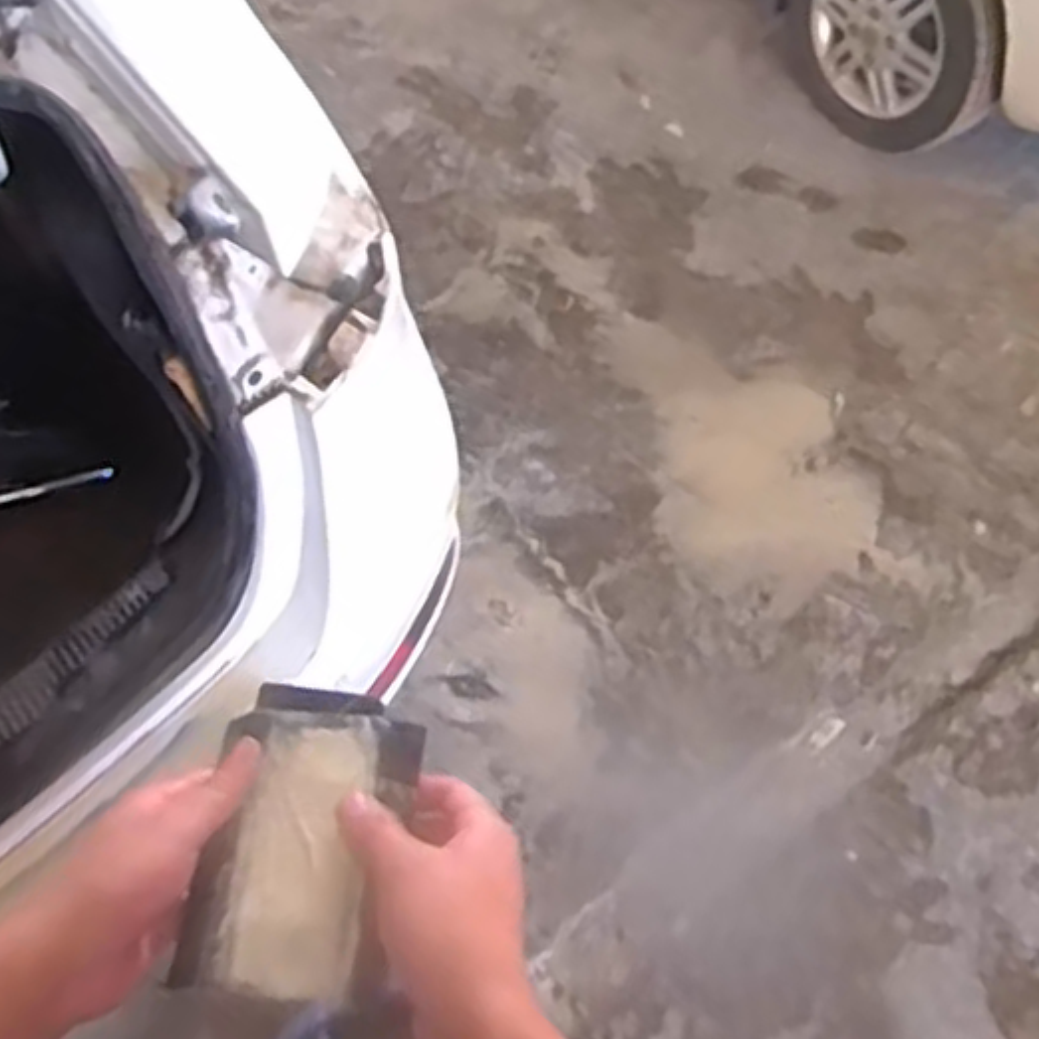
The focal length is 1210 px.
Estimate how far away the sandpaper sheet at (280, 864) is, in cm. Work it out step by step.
Endpoints: (326, 689), (268, 1000)
Actual span ≈ 16.2 cm
Apparent span = √((326 − 268)² + (1000 − 689)²) = 316 px
Depth = focal length × actual span ÷ apparent span = 1210 × 16.2 ÷ 316 = 62.0 cm
